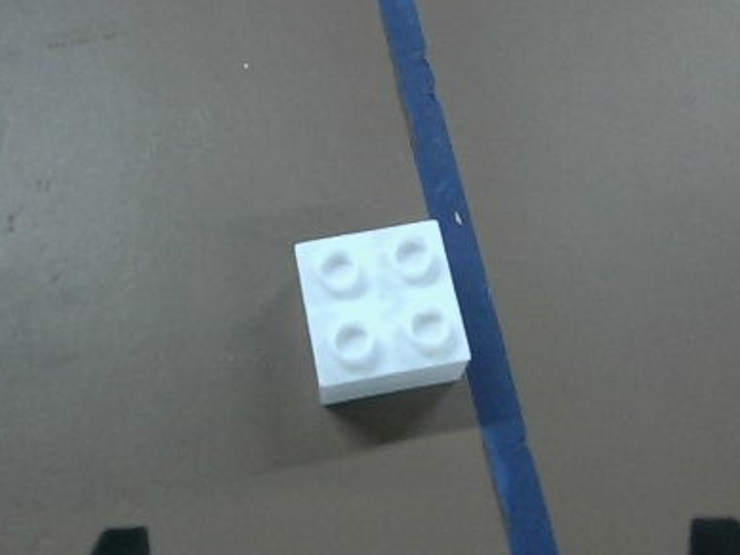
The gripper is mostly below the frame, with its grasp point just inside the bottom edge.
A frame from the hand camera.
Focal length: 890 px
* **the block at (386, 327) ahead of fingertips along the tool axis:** 1 in
